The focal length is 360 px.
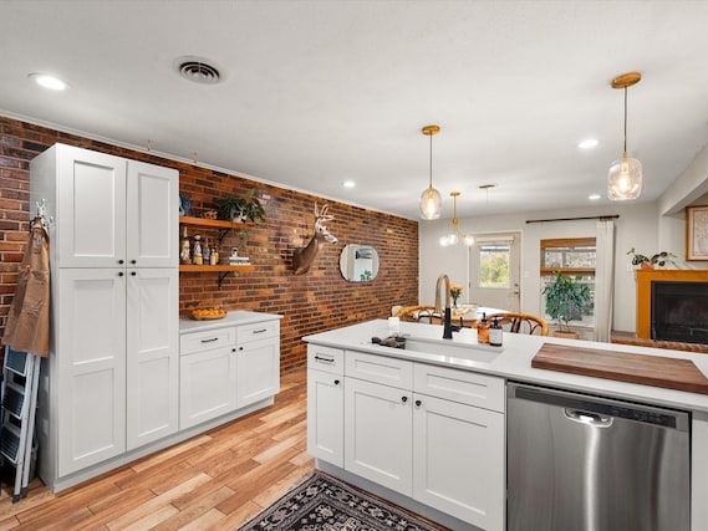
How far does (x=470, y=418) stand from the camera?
179 centimetres

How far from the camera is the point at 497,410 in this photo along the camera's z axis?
5.66 feet

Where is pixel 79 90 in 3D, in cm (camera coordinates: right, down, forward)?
(-153, -97, 195)

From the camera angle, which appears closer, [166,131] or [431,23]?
[431,23]

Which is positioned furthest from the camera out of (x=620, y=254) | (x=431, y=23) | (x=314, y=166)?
(x=620, y=254)

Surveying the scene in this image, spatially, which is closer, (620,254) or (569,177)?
(569,177)

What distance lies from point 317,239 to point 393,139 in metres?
1.75

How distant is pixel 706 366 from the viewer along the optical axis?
1791 mm

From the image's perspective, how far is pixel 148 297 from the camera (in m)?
2.52

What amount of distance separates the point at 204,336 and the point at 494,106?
2635 mm

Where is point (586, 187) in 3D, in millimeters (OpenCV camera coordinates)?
(2859, -967, 4643)

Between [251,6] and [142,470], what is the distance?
9.12ft

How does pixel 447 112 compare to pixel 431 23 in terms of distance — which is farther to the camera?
pixel 447 112

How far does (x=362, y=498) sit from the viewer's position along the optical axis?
7.07 ft

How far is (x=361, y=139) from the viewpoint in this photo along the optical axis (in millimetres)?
2820

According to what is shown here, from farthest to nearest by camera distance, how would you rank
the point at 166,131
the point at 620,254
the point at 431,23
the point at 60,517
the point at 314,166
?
the point at 620,254 → the point at 314,166 → the point at 166,131 → the point at 60,517 → the point at 431,23

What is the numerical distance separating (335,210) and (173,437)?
3.43 metres

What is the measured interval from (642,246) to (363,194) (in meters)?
4.51

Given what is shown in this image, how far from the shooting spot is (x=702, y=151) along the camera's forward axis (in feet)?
10.5

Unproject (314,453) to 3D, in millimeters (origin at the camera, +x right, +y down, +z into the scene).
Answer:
(-264, 1223, 2363)

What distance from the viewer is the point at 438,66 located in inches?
70.9

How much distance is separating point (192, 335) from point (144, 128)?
1.56 m

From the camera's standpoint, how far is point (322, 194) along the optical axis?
16.0 ft
